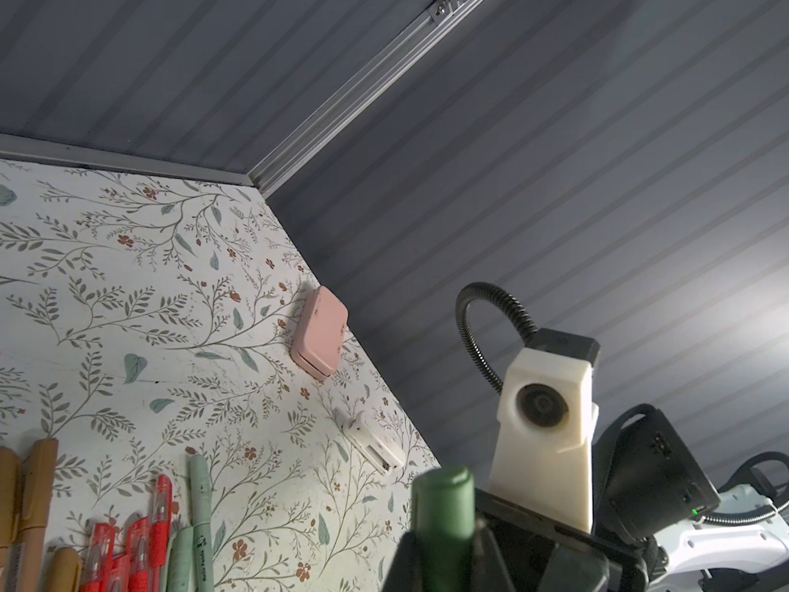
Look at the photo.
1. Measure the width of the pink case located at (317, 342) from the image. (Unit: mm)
About 73 mm
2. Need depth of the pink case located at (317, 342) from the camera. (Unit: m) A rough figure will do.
About 0.56 m
